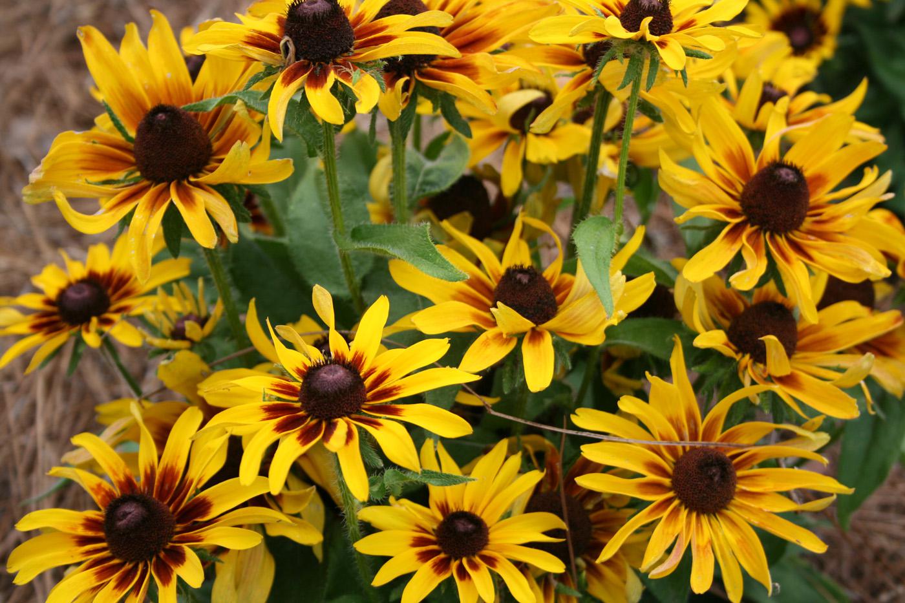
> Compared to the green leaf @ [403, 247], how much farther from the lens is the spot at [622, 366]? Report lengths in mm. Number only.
83
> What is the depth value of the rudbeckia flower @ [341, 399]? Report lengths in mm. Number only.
357
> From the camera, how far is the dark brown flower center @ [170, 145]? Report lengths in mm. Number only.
401
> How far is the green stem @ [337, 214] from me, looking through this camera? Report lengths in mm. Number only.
415
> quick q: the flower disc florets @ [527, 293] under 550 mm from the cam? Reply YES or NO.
YES.
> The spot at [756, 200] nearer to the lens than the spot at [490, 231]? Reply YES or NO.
YES.
